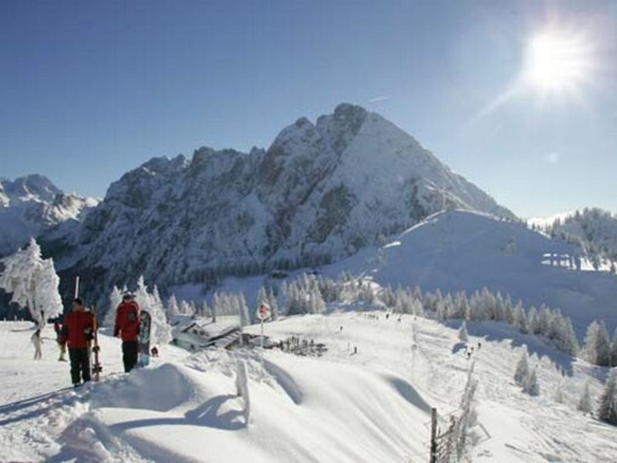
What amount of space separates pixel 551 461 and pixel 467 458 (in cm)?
913

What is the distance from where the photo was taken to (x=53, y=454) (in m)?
9.80

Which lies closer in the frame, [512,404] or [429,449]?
[429,449]

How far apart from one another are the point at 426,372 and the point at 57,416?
55.1 m

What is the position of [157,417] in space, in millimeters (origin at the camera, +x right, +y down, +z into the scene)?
(-3635, 4472, 11922)

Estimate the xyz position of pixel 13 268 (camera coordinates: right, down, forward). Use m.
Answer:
(-27.09, 3.43, 45.41)

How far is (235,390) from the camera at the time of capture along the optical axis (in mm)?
14930

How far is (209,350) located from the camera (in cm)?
2112

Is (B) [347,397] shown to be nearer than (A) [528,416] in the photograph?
Yes

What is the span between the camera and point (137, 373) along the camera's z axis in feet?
46.7

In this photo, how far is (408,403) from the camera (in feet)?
78.4

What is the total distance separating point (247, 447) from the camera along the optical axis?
11.6 meters

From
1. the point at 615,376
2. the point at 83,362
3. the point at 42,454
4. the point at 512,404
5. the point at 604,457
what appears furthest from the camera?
the point at 615,376

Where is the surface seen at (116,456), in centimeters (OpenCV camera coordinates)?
(-389, 455, 1000)

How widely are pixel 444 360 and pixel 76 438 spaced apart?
66.6 meters

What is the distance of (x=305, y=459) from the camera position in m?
12.3

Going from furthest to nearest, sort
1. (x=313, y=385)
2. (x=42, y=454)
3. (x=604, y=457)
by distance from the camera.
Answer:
1. (x=604, y=457)
2. (x=313, y=385)
3. (x=42, y=454)

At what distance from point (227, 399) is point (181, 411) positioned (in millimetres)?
1406

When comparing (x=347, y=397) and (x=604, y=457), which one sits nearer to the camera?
(x=347, y=397)

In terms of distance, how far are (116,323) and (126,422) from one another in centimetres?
546

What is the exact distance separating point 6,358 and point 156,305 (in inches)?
2044

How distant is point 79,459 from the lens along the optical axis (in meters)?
9.70

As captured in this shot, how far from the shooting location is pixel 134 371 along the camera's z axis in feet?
47.4
